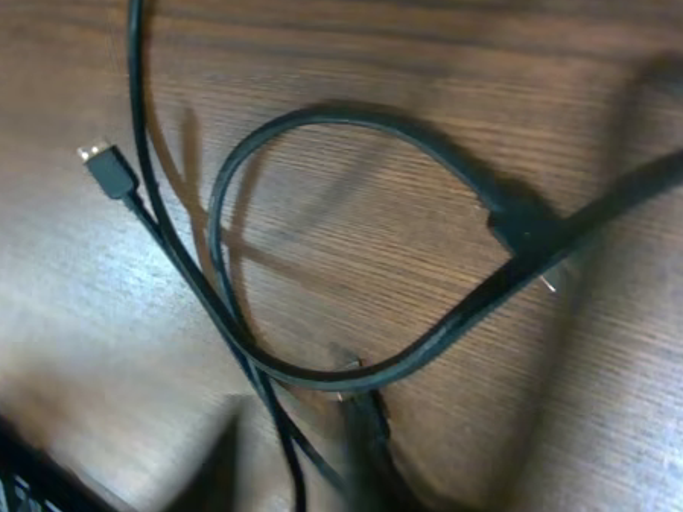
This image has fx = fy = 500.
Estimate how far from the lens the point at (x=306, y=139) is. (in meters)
0.181 m
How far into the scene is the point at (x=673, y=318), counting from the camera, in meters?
0.144 m
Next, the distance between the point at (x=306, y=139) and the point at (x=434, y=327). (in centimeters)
8.2 cm
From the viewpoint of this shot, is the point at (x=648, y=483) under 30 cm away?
yes
